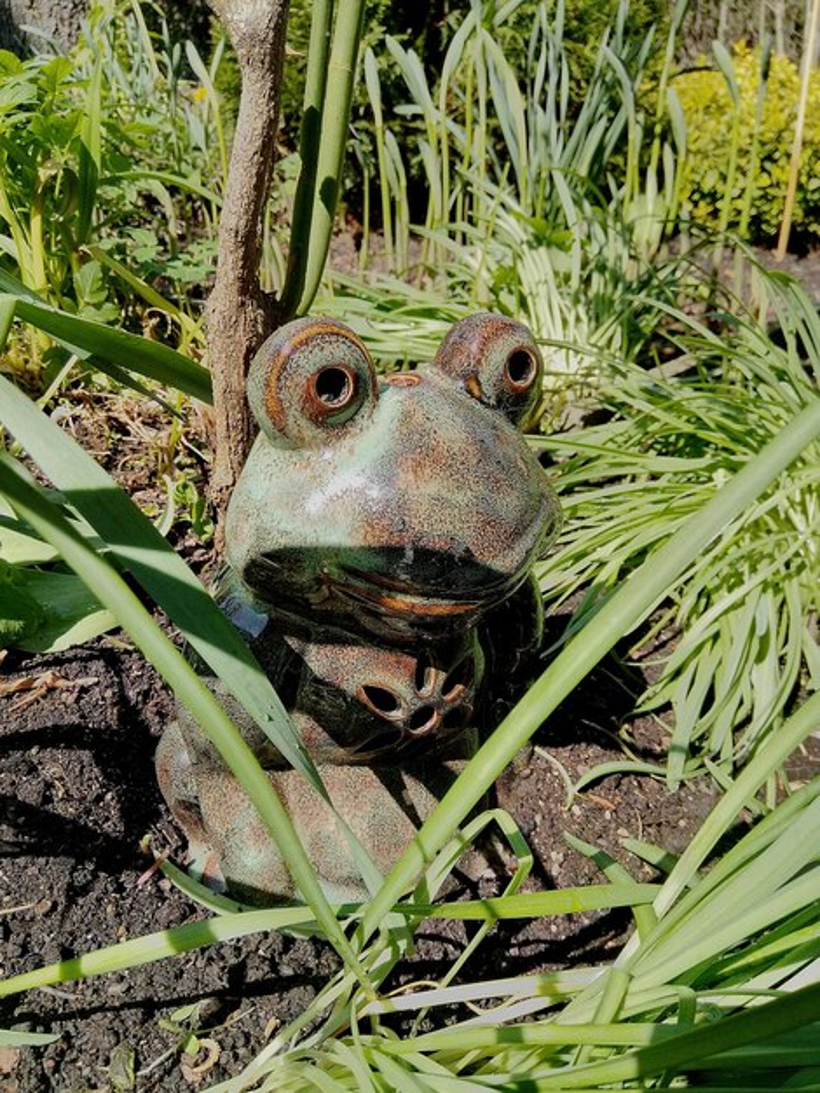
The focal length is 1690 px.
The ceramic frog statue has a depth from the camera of 72.8 cm.
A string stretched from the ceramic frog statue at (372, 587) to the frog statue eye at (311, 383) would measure 9.2 cm.
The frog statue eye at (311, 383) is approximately 5.6 cm in width.
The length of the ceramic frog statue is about 26.3 cm.
